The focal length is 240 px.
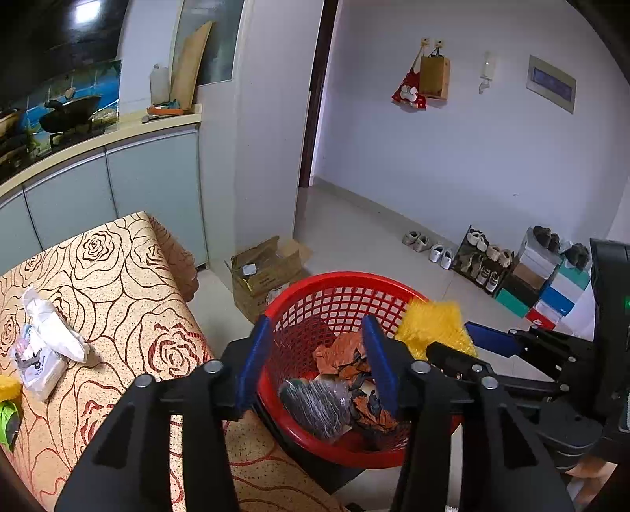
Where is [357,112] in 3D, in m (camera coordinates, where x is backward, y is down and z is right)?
(-1.729, -1.249, 0.360)

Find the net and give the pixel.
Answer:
(433,327)

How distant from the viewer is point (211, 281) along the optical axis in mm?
1149

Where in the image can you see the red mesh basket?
[339, 278]

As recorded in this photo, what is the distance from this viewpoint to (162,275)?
0.218 m

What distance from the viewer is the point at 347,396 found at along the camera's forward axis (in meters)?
0.227

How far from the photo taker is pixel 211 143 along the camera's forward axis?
75.1cm

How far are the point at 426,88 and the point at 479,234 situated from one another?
1.070 m

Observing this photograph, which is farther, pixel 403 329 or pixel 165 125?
pixel 165 125

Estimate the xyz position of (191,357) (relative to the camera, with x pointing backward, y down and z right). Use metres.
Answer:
(-0.158, 0.073, -0.094)

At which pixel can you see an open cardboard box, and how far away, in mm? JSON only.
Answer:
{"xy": [264, 271], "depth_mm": 902}

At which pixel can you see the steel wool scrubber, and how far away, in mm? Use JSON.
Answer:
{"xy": [315, 406], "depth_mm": 210}

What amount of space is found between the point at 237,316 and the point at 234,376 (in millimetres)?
1006

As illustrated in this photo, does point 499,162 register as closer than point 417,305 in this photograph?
No

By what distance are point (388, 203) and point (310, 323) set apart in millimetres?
1856

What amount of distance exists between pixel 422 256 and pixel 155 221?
161.8 centimetres

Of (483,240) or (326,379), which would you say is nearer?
(326,379)

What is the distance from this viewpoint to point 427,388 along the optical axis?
6.4cm

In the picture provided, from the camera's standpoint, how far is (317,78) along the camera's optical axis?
1.661m

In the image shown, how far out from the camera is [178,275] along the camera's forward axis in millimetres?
441

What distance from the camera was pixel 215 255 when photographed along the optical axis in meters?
1.087

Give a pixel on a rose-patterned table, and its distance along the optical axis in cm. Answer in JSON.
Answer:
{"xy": [117, 275], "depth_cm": 20.4}

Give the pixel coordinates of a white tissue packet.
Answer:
(43, 347)
